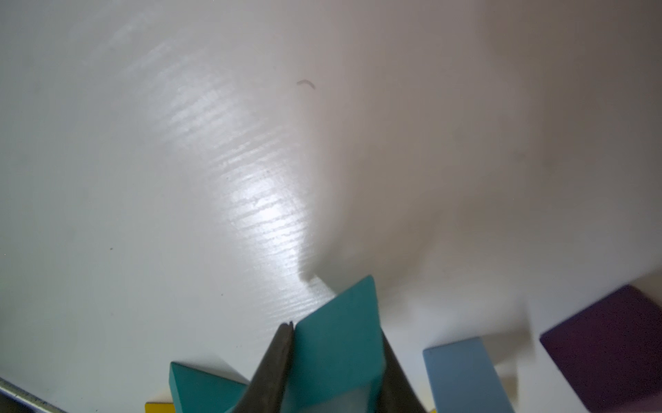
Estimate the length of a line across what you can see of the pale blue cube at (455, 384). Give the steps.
Real span ≈ 2.8 cm
Edges: (431, 390), (497, 374)
Span in pixels = √((497 - 431)² + (390 - 374)²) = 68 px
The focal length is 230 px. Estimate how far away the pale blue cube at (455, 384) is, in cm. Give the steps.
Depth = focal length · real span / span in pixels = 230 · 2.8 / 68 = 9.5 cm
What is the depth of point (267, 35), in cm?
6.3
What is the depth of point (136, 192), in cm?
8.9
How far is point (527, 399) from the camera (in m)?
0.144
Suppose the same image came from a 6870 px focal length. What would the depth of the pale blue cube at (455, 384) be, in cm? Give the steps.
Depth = focal length · real span / span in pixels = 6870 · 2.8 / 68 = 282.9 cm
